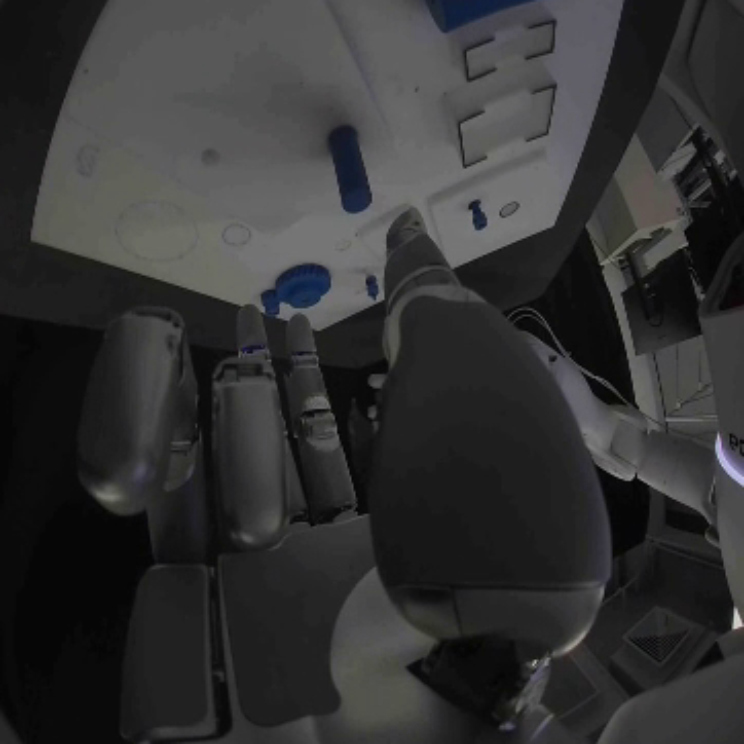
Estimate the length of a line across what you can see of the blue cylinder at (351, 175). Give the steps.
True size ≈ 4.2 cm
Edge pixels: (341, 128), (359, 210)
Size in the image = sqrt((359 - 341)^2 + (210 - 128)^2) = 84 px
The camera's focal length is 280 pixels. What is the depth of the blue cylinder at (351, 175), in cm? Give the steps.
Depth = focal length * true size / size in the image = 280 * 4.2 / 84 = 14.0 cm
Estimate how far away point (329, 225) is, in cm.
22.2
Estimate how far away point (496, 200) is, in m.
0.227
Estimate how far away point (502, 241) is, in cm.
31.4
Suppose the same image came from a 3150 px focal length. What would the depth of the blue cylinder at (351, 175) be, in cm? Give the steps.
Depth = focal length * true size / size in the image = 3150 * 4.2 / 84 = 157.5 cm
